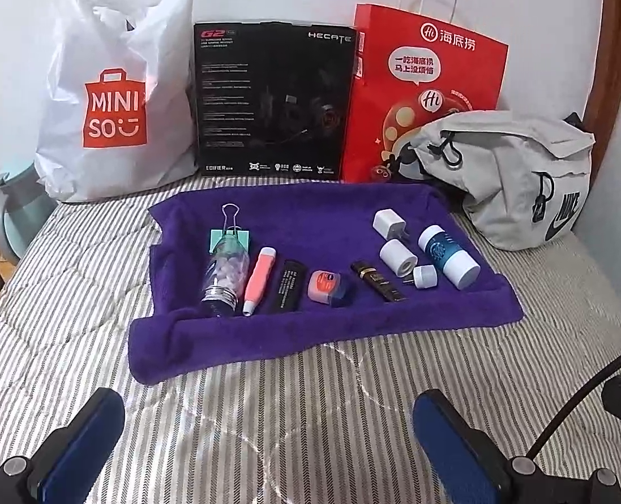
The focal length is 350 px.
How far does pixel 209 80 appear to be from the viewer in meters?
0.412

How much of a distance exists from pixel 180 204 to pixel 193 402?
230mm

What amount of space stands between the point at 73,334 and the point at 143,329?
0.345ft

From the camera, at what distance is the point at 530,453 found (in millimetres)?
218

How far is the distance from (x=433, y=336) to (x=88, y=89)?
0.486 meters

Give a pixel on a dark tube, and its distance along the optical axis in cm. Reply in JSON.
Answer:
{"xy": [378, 281], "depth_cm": 34.2}

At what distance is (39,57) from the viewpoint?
38.3 centimetres

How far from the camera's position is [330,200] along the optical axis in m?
0.443

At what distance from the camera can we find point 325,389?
261mm

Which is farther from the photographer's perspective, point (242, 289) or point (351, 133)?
point (351, 133)

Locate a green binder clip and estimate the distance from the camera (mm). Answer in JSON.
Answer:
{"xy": [231, 237], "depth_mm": 332}

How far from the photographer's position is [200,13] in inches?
16.13

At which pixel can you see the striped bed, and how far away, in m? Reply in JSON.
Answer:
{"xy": [275, 465], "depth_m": 0.207}

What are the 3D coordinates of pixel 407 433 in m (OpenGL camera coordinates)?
(0.079, -0.137, -0.236)

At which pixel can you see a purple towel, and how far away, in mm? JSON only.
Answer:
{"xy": [320, 318], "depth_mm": 274}

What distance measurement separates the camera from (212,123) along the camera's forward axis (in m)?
0.454

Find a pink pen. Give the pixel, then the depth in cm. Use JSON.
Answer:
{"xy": [258, 280], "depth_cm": 32.5}

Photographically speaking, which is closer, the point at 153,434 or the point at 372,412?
the point at 153,434

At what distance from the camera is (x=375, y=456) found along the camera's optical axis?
0.219 m

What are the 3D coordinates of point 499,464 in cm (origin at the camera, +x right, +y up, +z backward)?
(4.9, -5.0, -6.5)

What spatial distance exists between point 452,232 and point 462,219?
10.2 centimetres

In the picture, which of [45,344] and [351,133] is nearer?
[45,344]

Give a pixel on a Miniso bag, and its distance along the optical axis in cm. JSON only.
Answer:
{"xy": [111, 98], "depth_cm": 34.2}
